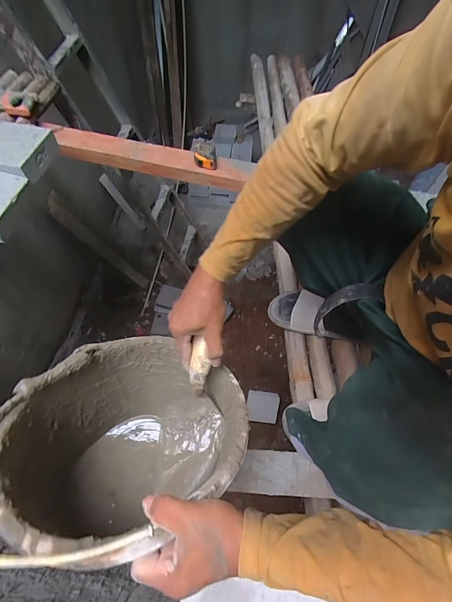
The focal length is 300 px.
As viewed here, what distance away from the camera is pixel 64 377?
0.375 m

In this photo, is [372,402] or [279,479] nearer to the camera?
[372,402]

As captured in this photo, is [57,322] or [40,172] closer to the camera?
[40,172]

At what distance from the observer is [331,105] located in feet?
0.915

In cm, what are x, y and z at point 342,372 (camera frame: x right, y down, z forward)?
(26.6, 16.3, 67.6)

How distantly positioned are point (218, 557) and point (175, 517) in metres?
0.047

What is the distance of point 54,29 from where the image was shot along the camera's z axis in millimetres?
1666

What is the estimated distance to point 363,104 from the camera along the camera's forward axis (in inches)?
9.63

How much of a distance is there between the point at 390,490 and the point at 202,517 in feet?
0.519

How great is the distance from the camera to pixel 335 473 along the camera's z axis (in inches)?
10.35

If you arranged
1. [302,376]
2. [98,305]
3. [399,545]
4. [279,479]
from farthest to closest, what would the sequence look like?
[98,305] → [302,376] → [279,479] → [399,545]

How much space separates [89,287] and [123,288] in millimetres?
266

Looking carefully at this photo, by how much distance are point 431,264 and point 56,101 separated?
155.1cm

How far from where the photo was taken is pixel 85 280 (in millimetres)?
2251

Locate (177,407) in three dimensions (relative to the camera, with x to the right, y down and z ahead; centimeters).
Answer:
(-7.1, 15.6, 43.2)

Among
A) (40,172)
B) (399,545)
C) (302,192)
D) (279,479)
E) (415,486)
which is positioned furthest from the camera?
(40,172)

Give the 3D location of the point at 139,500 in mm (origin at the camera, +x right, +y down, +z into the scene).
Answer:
(-129, 298, 441)

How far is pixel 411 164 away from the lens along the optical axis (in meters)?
0.250

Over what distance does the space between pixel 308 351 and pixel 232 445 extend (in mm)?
401

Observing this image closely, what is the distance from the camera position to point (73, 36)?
1.304m

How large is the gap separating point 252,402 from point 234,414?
176.6 cm

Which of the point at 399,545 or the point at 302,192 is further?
the point at 302,192

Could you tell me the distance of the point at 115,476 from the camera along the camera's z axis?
0.450 meters
